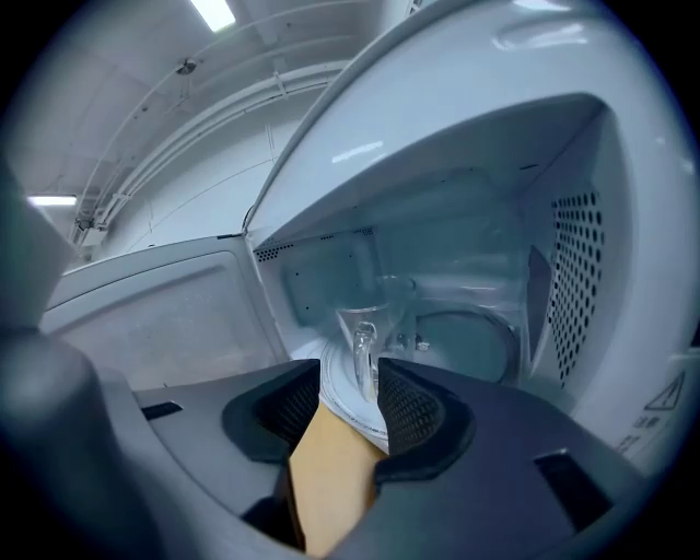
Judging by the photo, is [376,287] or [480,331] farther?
[376,287]

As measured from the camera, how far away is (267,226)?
130mm

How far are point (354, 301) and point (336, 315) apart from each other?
0.054m

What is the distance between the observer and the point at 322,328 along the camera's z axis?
0.302m

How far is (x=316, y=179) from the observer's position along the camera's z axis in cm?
6.2

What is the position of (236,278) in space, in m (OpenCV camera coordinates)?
(-0.152, 0.004, 0.201)

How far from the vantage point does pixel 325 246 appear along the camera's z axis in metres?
0.303

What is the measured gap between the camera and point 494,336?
15.4 cm

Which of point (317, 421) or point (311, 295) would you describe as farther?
point (311, 295)

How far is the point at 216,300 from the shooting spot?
17.4 cm

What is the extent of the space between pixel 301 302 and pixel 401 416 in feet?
0.792

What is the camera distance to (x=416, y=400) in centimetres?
6.6

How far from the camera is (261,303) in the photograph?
0.755 ft

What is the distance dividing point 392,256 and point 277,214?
0.289 metres

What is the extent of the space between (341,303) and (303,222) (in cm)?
24.7

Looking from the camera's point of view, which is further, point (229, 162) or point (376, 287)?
point (229, 162)

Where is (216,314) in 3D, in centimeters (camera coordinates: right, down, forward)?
(-16.5, 4.8, 17.2)
